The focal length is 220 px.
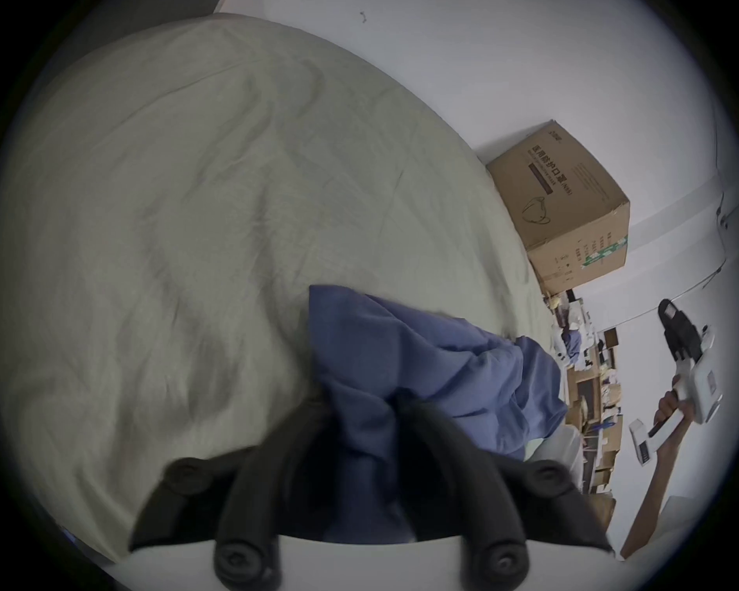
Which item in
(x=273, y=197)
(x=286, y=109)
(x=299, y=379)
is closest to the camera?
(x=299, y=379)

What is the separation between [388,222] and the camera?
0.19 m

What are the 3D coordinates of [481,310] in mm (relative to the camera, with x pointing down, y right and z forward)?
(18, 135, 247)

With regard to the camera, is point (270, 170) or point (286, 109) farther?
point (286, 109)

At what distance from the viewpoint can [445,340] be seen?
0.510 ft

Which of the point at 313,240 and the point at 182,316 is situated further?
the point at 313,240

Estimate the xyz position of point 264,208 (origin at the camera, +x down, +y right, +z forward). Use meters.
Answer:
(-0.052, -0.063, 0.118)

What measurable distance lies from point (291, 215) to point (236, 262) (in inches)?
1.88

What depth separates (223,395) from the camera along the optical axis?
75 millimetres

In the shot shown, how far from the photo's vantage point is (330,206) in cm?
15.2

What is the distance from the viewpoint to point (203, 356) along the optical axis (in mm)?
76

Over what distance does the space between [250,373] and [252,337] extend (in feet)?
0.05

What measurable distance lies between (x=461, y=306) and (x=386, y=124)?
11.72 inches

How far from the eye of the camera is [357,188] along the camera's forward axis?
17.7 centimetres

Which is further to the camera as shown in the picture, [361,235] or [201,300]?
[361,235]

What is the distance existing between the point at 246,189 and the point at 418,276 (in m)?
0.15

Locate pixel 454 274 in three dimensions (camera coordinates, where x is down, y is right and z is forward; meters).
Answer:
(-0.023, 0.092, 0.230)

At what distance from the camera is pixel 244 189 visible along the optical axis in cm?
11.2

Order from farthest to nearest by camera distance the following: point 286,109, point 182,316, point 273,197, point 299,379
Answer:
1. point 286,109
2. point 273,197
3. point 299,379
4. point 182,316

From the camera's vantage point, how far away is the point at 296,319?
0.11 m

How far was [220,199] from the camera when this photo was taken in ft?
0.33

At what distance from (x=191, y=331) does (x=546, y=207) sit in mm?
1024

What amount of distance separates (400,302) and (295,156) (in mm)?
142
